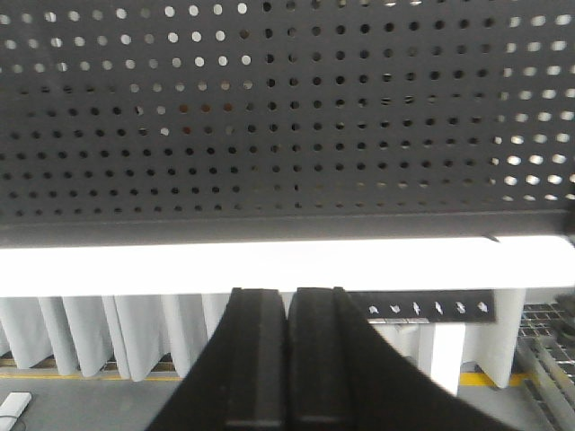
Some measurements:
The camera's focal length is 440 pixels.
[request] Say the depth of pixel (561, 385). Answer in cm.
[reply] It's about 106.0 centimetres away.
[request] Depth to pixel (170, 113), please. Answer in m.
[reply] 0.327 metres from the camera.
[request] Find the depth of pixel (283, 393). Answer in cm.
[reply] 7.5 centimetres from the camera.
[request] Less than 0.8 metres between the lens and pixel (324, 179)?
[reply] Yes
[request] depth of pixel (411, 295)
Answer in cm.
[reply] About 34.4 centimetres from the camera.
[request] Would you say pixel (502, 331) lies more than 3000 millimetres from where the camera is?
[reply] No
